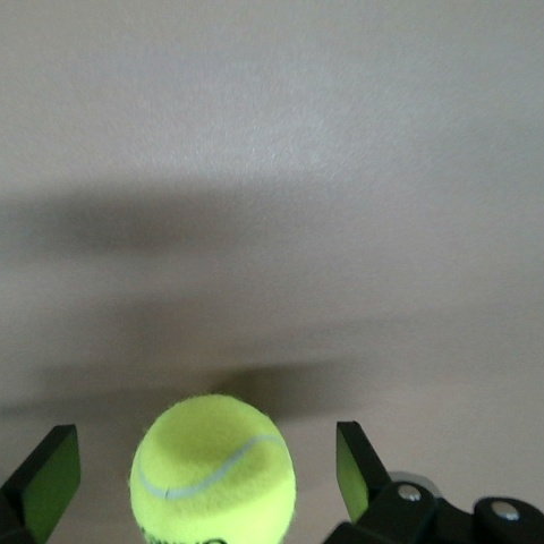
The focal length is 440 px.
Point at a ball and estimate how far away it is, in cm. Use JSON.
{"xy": [214, 469], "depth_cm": 15.8}
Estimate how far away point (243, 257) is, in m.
0.20
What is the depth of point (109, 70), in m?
0.18
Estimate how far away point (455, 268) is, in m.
0.20
